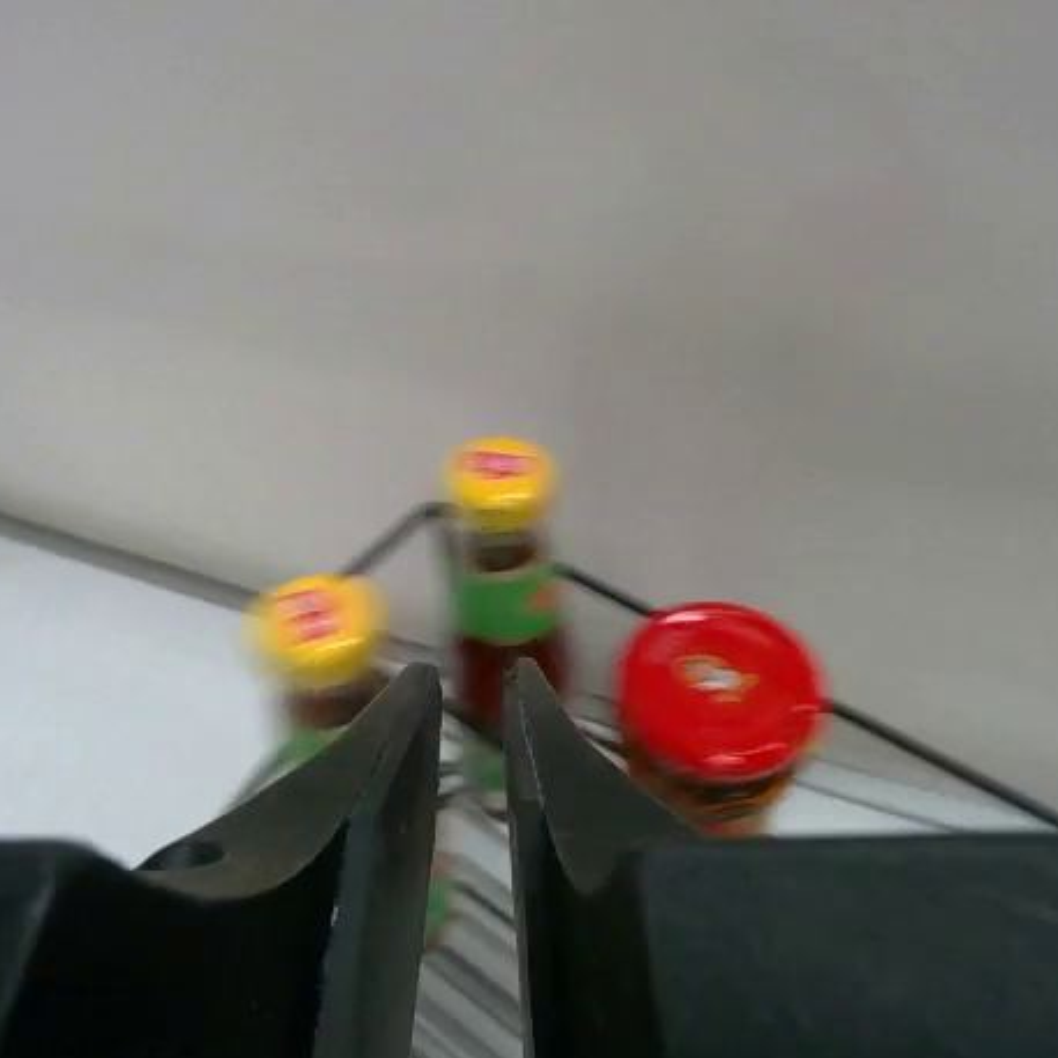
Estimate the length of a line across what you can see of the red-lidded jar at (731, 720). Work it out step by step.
Physical size: about 6.2 cm
Edge pixels: (625, 653), (800, 763)
Size in the image = sqrt((800 - 625)^2 + (763 - 653)^2) = 207 px
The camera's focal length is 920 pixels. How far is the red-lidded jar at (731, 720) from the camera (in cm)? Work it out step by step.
Distance from the camera = focal length * physical size / size in the image = 920 * 6.2 / 207 = 27.6 cm
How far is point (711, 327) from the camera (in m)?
0.413
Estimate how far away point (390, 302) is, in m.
0.471
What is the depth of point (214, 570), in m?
0.712
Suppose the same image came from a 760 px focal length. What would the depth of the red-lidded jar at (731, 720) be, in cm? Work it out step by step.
Distance from the camera = focal length * physical size / size in the image = 760 * 6.2 / 207 = 22.8 cm
